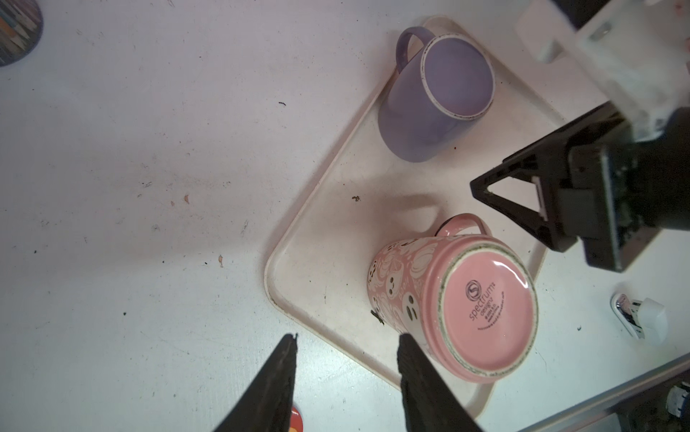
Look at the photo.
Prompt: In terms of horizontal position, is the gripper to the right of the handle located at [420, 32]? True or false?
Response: false

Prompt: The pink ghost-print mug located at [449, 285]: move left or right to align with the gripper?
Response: left

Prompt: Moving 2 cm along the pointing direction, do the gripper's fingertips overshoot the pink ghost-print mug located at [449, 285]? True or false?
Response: false

